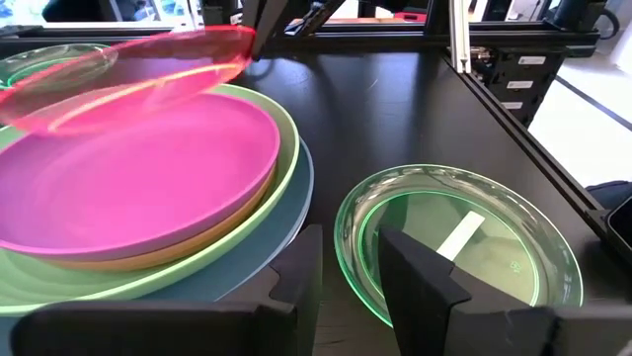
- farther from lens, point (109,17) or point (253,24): point (109,17)
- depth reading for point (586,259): 22.1 centimetres
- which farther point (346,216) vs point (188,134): point (188,134)
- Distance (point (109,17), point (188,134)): 199.4 centimetres
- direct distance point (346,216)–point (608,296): 17.4 centimetres
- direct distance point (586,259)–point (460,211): 8.7 centimetres
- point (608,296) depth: 20.1 centimetres
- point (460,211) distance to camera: 25.0 centimetres
